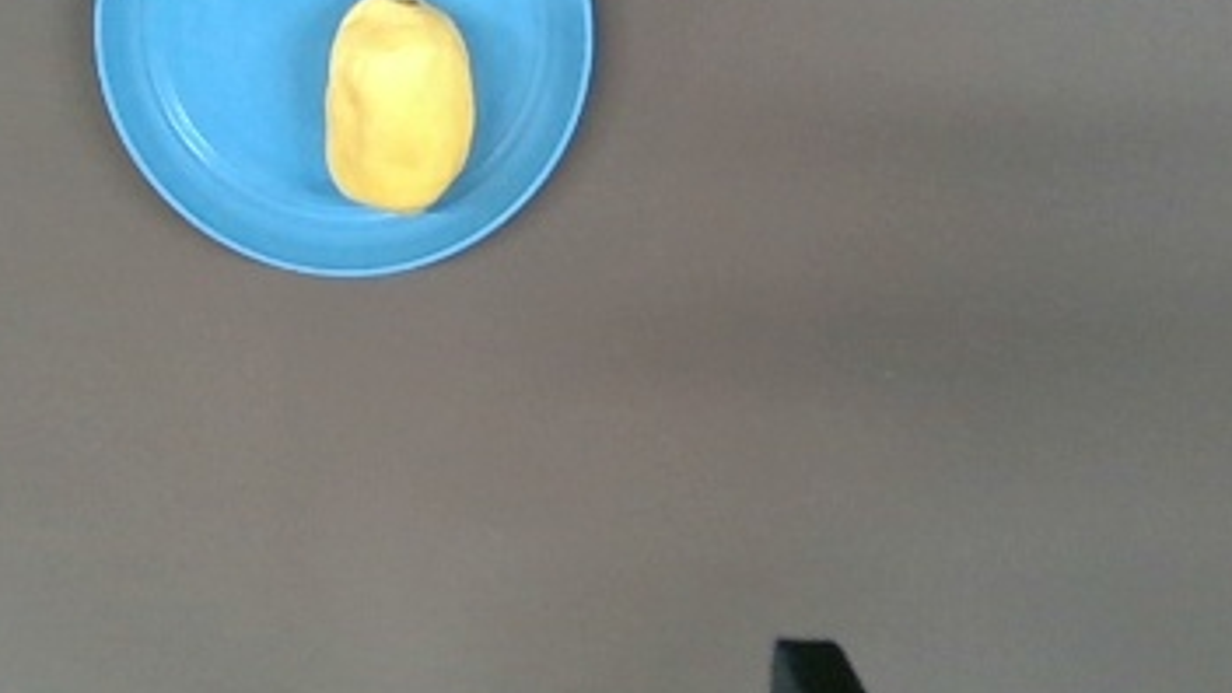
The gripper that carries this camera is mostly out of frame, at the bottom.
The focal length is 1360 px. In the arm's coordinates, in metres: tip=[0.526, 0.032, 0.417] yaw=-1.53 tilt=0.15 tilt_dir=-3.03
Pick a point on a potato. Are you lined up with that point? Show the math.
Potato: pixel (400, 75)
Going straight down, the gripper lands at: (424, 84)
Error right in the picture ≈ -0.009 m
Error up in the picture ≈ 0.004 m
Picture right, in the arm's axes = (cos(yaw), sin(yaw)) = (cos(-1.53), sin(-1.53)) = (0.041, -0.999)
Picture up, in the arm's axes = (-sin(yaw), cos(yaw)) = (0.999, 0.041)
Move = error right × picture right + error up × picture up = -0.009 × (0.041, -0.999) + 0.004 × (0.999, 0.041) = (0.004, 0.009) m
Target = tip + move = (0.526, 0.032) + (0.004, 0.009) = (0.530, 0.041) m
Distance to move = √(0.004² + 0.009²) = 0.010 m
Lined up (within 0.02 m)? 0.010 < 0.02, so yes
